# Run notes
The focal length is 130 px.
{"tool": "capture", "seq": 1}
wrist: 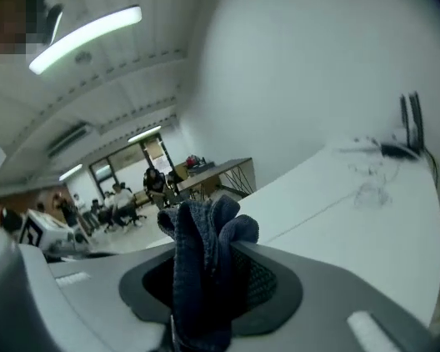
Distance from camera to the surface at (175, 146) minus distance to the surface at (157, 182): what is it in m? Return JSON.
{"value_m": 1.50}

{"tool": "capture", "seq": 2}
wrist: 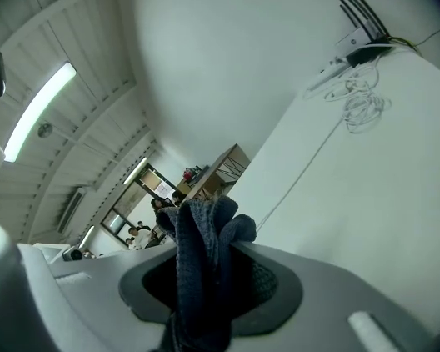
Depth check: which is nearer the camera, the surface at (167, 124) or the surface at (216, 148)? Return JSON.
{"value": "surface at (216, 148)"}

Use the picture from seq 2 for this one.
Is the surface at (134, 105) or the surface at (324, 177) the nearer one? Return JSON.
{"value": "surface at (324, 177)"}

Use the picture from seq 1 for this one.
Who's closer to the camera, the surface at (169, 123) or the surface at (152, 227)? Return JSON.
{"value": "surface at (152, 227)"}

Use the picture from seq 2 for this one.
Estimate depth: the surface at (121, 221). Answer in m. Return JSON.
{"value_m": 3.17}

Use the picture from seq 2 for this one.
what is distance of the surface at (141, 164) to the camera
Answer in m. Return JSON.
{"value_m": 3.54}

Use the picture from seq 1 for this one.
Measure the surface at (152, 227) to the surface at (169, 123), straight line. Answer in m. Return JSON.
{"value_m": 3.31}

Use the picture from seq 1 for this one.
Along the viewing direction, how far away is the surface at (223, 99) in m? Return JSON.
{"value_m": 1.48}

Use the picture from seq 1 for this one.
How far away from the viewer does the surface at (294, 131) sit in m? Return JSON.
{"value_m": 0.89}

